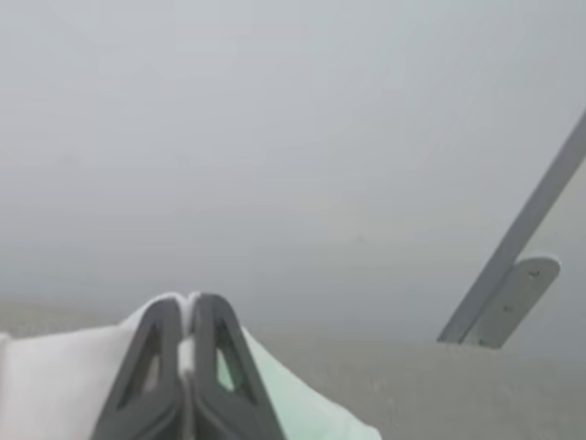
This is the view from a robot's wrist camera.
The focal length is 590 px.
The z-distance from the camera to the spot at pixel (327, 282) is 19.8 inches.
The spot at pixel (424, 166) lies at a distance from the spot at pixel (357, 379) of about 6.6 inches.
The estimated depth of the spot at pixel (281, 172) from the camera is 16.5 inches.
